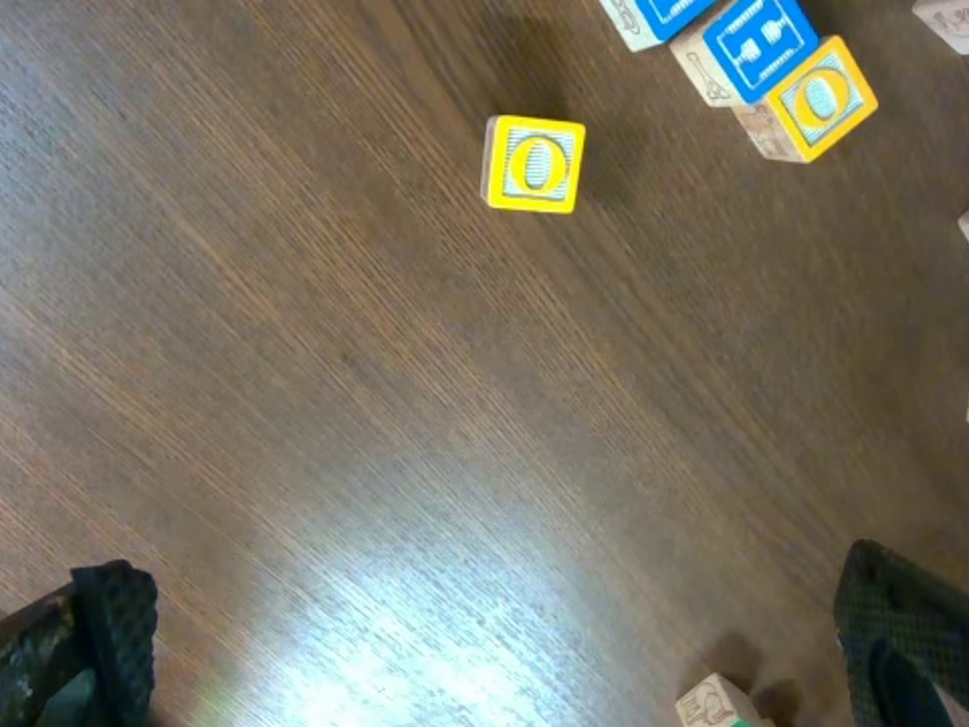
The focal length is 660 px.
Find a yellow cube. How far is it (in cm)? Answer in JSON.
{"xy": [529, 144], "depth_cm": 21.8}
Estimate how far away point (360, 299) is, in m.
0.27
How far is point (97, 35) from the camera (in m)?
0.23
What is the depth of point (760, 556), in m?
0.33
